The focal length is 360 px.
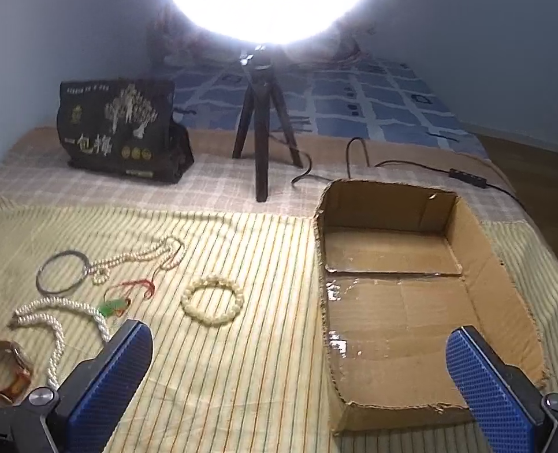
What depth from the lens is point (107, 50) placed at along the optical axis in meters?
0.859

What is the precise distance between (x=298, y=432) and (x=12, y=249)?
1.305 ft

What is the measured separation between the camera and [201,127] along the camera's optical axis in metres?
0.679

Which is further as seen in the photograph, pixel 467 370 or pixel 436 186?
pixel 436 186

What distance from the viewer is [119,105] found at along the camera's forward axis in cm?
46.2

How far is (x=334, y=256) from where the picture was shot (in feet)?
1.232

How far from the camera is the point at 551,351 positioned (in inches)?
10.55

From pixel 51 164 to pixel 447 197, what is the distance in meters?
0.632

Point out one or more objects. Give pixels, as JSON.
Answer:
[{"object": "pearl bracelet", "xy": [213, 300]}]

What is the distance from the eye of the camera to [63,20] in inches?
24.86

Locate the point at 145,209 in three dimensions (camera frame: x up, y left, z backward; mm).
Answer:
(21, 171, -433)

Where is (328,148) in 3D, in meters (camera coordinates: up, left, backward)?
(0.135, -0.085, -0.602)

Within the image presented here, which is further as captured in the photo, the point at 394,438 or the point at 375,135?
the point at 375,135

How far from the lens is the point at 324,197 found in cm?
36.6

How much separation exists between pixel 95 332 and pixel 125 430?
4.13 inches

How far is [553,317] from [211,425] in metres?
0.365

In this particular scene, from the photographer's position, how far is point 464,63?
146.1 cm

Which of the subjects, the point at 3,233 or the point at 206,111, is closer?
the point at 3,233
